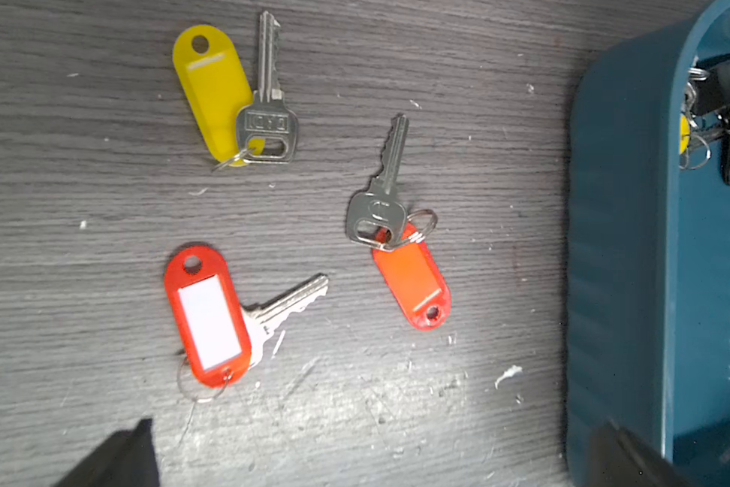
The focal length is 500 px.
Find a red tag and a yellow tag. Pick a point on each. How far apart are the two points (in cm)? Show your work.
Red tag: pixel (195, 277), depth ≈ 18.1 cm
Yellow tag: pixel (210, 71), depth ≈ 18.0 cm
Difference in the image plane ≈ 7.0 cm
Depth difference = 18.1 - 18.0 = 0.1 cm
Distance = sqrt(difference in the image plane^2 + depth difference^2) = sqrt(7.0^2 + 0.1^2) = 7.0 cm
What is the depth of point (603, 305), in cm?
21.6
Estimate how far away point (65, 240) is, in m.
0.168
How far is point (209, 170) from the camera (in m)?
0.185
